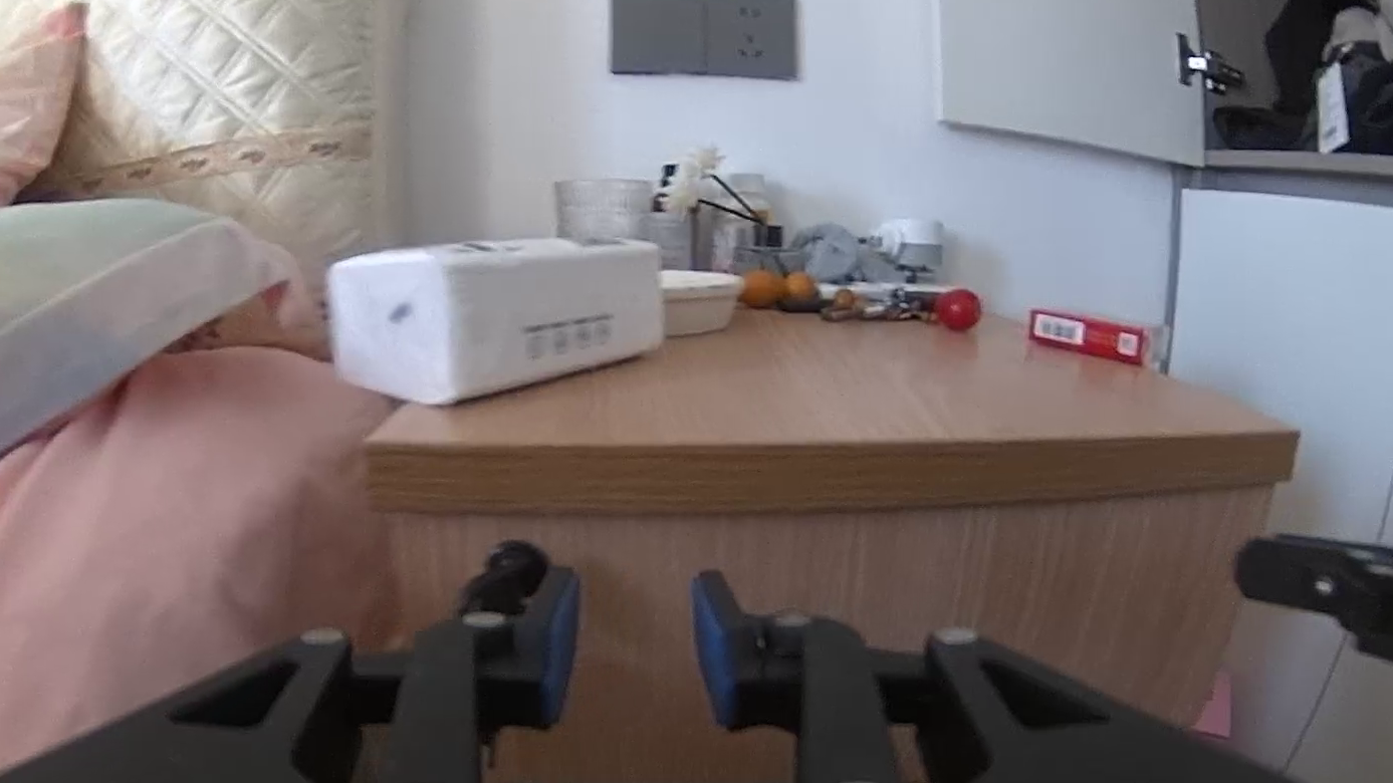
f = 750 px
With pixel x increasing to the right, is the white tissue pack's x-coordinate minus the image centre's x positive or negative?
negative
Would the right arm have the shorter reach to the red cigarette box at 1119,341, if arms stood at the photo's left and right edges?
yes
